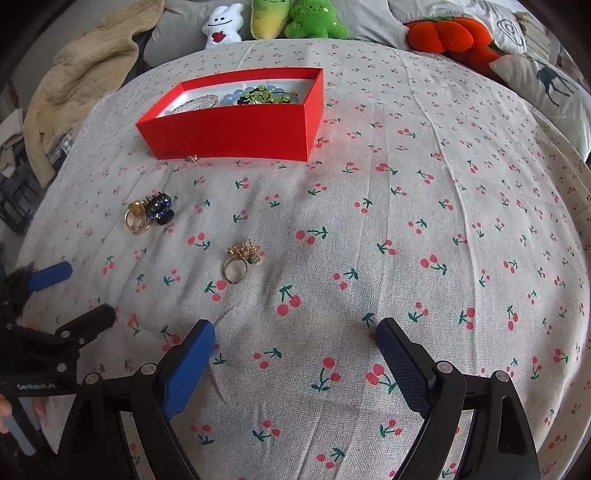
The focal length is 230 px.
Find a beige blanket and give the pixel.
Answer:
(77, 81)

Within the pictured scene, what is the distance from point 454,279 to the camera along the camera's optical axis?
0.378 feet

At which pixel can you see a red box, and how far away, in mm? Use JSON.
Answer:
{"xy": [236, 129], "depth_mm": 169}

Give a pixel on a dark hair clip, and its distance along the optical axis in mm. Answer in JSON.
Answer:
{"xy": [159, 207], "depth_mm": 157}

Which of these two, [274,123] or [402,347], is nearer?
[402,347]

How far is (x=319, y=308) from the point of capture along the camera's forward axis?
11.6cm

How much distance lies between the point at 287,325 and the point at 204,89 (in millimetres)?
268

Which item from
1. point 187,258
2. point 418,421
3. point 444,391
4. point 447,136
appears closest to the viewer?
point 444,391

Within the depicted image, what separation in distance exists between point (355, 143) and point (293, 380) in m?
0.19

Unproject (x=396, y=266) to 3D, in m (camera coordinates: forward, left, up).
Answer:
(0.124, -0.059, -0.015)

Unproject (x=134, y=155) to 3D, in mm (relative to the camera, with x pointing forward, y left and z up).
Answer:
(220, 201, 112)

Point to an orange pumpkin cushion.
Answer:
[443,35]

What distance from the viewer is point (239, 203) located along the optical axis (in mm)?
162

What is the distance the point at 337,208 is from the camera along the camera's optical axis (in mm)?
148

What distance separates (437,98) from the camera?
0.26 meters

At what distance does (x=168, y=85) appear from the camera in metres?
0.34

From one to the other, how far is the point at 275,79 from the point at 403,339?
0.25 m

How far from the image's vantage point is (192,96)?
214mm

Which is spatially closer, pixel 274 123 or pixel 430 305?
pixel 430 305

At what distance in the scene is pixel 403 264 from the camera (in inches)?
4.89

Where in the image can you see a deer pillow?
[546, 81]

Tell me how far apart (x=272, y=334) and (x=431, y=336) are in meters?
0.09
